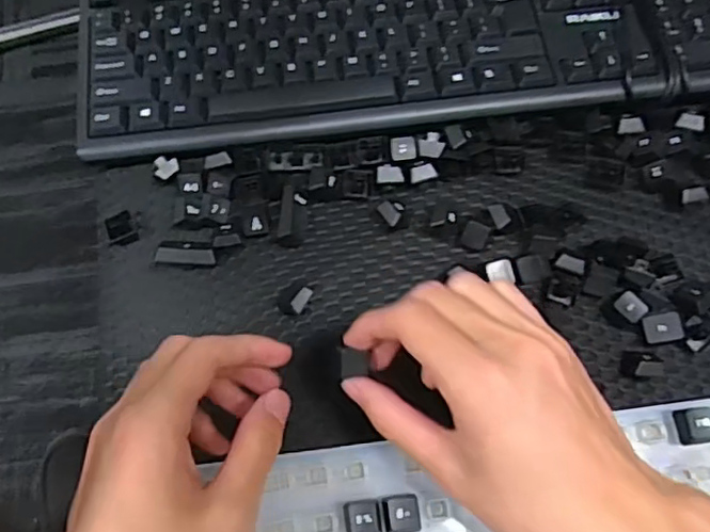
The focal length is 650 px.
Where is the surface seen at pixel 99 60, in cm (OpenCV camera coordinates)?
(-16.3, -13.0, 40.8)

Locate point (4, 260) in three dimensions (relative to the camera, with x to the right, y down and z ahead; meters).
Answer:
(-0.473, -0.007, 0.848)

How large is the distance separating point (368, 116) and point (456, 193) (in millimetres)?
71

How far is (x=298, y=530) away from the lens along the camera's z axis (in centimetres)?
31.5

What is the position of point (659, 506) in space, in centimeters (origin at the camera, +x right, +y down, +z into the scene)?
(11.5, 9.3, 25.3)

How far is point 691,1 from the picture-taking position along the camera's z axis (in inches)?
17.02

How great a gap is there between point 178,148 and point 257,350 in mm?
155

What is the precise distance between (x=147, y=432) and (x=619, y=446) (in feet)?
0.612

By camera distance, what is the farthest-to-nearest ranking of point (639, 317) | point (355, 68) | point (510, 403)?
point (355, 68) → point (639, 317) → point (510, 403)

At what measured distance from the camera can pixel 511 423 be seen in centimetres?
24.6

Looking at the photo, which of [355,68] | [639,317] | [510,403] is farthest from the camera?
[355,68]

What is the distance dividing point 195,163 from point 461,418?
227 mm

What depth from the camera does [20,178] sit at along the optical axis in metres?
0.886

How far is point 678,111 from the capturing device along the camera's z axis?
0.421 m

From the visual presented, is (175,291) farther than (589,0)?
No

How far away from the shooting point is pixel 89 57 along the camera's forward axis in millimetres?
411

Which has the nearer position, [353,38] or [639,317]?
[639,317]

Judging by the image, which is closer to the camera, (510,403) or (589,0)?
(510,403)

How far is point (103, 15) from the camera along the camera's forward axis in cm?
41.8

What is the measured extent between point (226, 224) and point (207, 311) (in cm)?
5.3

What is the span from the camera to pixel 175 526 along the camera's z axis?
8.93 inches

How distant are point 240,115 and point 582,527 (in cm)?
28.4

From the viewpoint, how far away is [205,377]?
26.4 centimetres
